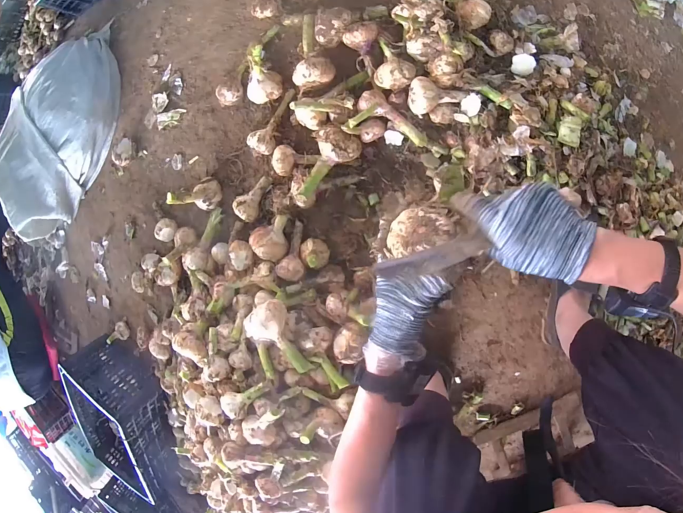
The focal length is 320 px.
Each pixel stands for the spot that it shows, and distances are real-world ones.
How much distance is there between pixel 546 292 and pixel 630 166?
0.903ft

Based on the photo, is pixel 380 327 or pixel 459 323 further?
pixel 459 323

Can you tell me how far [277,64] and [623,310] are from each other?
0.636 m

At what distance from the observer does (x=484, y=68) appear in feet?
1.305

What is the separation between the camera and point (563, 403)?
490 mm

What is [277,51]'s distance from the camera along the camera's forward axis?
490 millimetres

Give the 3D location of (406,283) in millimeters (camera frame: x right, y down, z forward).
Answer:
(61, 26, 300)

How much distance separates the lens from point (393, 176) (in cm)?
49.8

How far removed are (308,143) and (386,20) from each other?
248 millimetres

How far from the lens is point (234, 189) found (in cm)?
58.1

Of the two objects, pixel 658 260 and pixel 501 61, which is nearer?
pixel 658 260

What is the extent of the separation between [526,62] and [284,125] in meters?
0.411

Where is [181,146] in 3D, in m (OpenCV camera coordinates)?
(-0.345, -0.223, 0.593)

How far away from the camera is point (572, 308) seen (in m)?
0.379

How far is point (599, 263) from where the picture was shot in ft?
0.712

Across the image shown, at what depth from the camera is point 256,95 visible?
0.481 metres

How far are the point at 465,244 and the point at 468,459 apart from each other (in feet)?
0.760

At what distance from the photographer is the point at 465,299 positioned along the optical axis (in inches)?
20.08

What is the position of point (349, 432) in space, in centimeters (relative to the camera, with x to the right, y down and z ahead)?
(0.1, 19.7, 32.6)

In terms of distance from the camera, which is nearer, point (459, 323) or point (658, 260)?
point (658, 260)

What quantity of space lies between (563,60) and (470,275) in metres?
0.395
